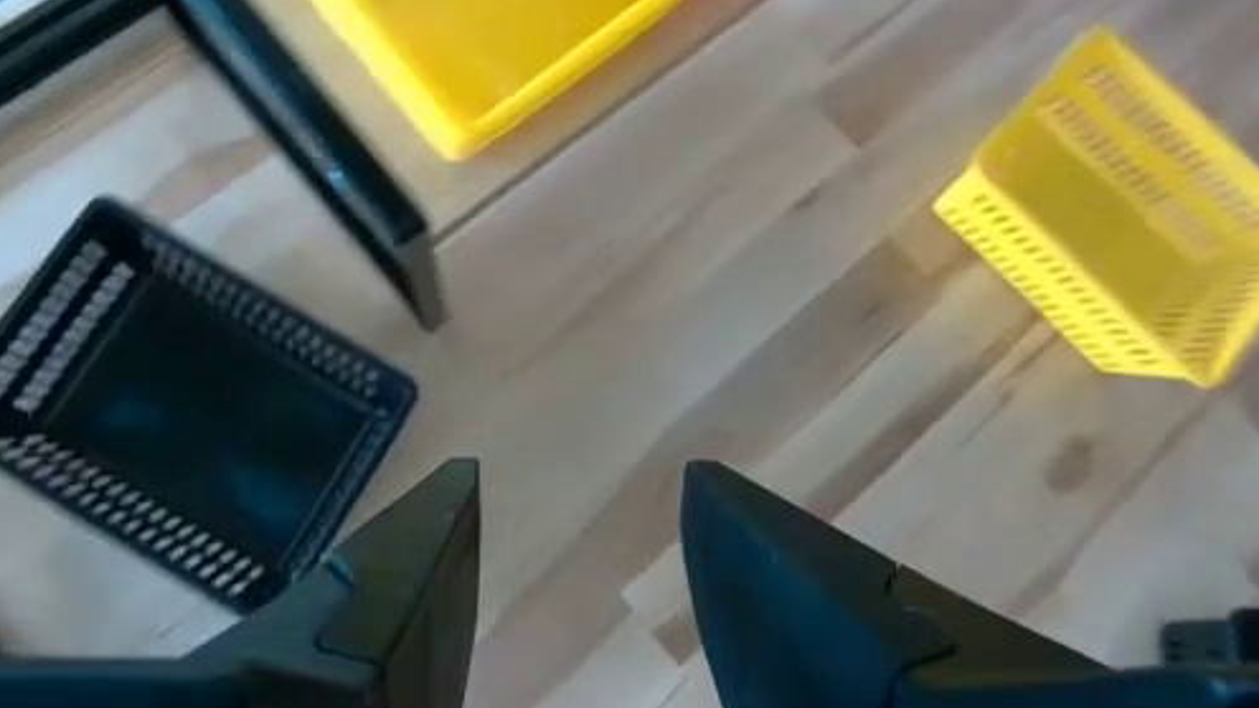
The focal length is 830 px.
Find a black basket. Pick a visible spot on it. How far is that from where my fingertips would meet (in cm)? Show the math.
Where the fingertips would meet: at (597, 501), depth ≈ 11.0 cm
Black basket: at (176, 427), depth ≈ 37.1 cm
Forward = object depth - fingertip depth = 37.1 - 11.0 = 26.1 cm
Right of the fingertips ≈ -16.6 cm
Down from the fingertips ≈ 1.2 cm
Straight-line distance = √(forward² + right² + down²) = √(26.1² + (-16.6)² + 1.2²) = 31.0 cm
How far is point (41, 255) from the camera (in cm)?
37.7
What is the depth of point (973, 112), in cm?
45.5
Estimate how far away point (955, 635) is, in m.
0.063
